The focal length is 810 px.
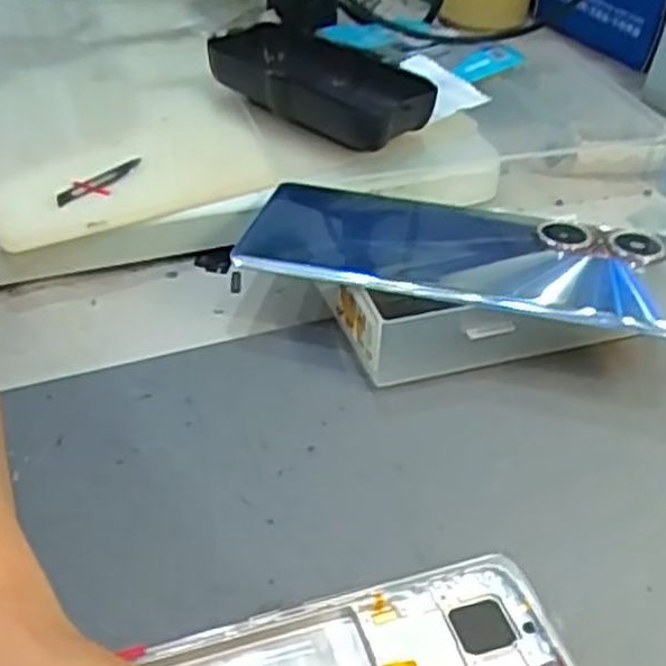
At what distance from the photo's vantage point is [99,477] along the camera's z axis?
249 millimetres

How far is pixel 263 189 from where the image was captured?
342 millimetres

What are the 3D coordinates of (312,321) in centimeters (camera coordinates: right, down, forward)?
(-0.8, -0.4, 31.3)

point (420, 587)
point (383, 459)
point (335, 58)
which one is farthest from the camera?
point (335, 58)

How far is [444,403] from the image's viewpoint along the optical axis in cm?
28.0

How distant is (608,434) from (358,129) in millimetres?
171

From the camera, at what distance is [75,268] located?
32.6 cm

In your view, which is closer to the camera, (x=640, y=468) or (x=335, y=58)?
(x=640, y=468)

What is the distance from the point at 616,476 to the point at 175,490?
0.138 m

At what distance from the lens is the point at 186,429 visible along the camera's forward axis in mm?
264

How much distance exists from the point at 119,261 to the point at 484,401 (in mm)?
159

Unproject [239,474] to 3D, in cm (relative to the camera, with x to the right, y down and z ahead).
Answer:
(-2.9, 4.4, 25.0)

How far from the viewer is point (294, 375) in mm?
286

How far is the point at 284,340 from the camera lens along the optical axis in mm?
302

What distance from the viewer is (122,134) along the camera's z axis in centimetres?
37.3

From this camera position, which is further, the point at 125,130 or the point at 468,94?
the point at 468,94

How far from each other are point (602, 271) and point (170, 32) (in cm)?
31.2

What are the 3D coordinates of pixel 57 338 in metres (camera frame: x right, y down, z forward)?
(-0.103, 0.002, 0.303)

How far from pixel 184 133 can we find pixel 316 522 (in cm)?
22.0

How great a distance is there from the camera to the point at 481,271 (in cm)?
31.7

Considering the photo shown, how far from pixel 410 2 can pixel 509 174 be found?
0.252 metres

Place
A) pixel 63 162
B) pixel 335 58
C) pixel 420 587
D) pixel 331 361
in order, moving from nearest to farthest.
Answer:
pixel 420 587, pixel 331 361, pixel 63 162, pixel 335 58

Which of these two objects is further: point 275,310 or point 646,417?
point 275,310
